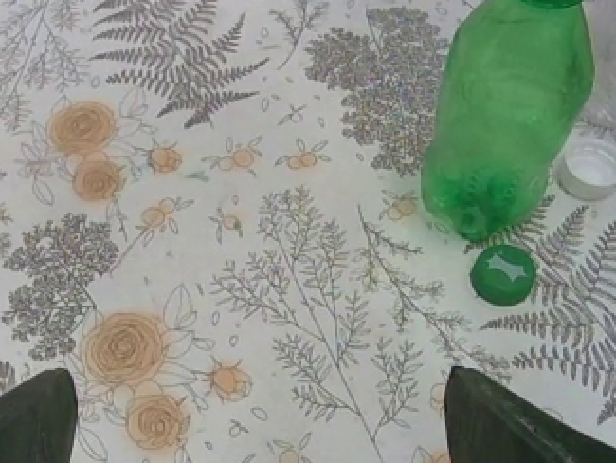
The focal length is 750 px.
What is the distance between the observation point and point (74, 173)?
417 millimetres

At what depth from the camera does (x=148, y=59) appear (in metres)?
0.464

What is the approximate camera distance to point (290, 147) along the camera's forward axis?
426 millimetres

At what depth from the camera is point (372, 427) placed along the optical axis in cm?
33.7

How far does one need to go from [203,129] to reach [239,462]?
0.641ft

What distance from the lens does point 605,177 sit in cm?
40.5

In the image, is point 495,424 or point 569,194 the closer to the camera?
point 495,424

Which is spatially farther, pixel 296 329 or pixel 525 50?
pixel 296 329

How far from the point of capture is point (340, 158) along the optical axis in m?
0.421

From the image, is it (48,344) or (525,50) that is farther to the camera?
(48,344)

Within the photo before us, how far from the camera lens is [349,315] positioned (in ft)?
1.207

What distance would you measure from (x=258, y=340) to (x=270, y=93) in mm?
160

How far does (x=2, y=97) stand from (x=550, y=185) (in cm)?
32.3

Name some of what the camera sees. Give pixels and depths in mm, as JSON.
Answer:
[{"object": "white cap", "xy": [590, 169], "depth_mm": 408}, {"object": "green bottle", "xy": [508, 105], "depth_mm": 308}]

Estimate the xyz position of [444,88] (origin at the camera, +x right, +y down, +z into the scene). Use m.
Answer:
(0.059, -0.062, 0.334)

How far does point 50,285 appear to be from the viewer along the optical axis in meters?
0.378

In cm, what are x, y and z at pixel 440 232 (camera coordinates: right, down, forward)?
(6.9, 0.1, 39.4)
